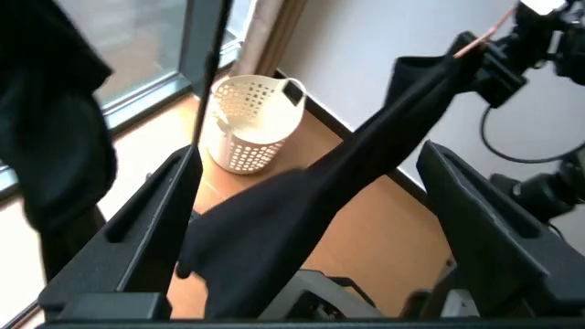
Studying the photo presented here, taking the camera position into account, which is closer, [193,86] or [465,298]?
[465,298]

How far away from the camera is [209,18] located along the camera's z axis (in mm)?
1179

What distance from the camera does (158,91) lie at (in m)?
1.386

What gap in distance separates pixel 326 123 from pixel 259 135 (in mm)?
441

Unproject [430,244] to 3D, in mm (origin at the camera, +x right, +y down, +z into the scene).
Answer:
(760, 430, 1583)

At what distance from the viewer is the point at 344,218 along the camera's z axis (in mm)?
1481

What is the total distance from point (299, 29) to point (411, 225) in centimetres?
118.1

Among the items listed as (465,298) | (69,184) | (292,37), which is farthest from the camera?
(292,37)

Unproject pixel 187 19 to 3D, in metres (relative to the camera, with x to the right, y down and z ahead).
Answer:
(-0.427, -0.608, 1.231)

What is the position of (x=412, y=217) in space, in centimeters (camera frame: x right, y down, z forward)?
(68.5, 29.3, 164.4)

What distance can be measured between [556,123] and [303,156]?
1059mm

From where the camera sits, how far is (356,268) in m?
1.364

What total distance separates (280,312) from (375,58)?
3.673 feet

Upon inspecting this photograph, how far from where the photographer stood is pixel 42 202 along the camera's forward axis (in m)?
0.192

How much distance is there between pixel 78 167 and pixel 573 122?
5.030ft

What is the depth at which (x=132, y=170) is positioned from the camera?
121.6 centimetres

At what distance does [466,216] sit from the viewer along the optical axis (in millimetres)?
153

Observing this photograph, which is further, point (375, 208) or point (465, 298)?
point (375, 208)

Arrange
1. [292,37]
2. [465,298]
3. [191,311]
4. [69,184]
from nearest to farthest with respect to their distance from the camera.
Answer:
[69,184], [465,298], [191,311], [292,37]

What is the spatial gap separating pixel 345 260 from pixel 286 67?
3.398 ft

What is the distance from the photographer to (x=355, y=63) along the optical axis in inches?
54.89

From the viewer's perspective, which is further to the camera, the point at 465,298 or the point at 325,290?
the point at 325,290

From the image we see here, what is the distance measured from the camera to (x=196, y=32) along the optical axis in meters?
1.256
